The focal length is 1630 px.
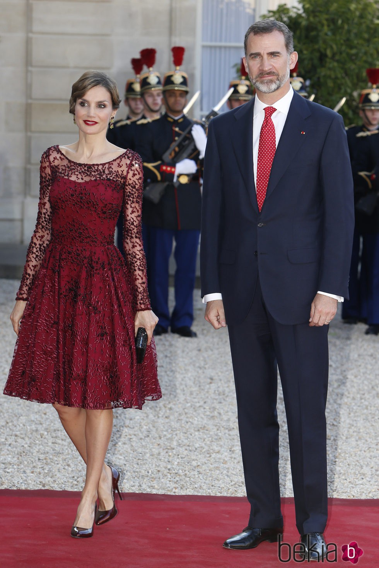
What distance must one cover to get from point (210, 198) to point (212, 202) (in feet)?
0.06

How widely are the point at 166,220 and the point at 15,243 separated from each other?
8.93 metres

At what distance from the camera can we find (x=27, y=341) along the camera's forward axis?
6328 mm

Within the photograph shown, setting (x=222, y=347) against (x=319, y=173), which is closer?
(x=319, y=173)

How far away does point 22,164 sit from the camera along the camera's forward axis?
22.0 m

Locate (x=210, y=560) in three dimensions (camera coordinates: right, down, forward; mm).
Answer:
(76, 980, 5769)

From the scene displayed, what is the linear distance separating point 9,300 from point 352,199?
11467mm

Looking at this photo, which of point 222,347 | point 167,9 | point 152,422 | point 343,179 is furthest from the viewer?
point 167,9

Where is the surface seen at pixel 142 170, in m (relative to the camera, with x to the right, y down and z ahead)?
(-0.18, -0.44, 6.38)

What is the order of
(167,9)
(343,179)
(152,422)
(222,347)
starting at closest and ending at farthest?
1. (343,179)
2. (152,422)
3. (222,347)
4. (167,9)

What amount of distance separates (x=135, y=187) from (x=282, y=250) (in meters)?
0.81

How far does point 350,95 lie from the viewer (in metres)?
18.0

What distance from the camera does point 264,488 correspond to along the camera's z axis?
6034 mm

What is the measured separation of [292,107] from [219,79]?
55.8 feet

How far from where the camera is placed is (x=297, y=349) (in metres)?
5.76

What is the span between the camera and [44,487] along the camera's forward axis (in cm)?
745

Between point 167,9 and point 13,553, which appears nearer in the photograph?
point 13,553

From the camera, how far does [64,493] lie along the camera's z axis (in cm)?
719

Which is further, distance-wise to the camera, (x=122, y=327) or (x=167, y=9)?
(x=167, y=9)

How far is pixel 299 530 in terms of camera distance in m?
5.84

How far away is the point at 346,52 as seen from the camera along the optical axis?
17597 mm

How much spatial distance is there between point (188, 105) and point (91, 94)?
309 inches

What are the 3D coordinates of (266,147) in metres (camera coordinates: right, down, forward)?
(0.28, -0.49, 5.86)
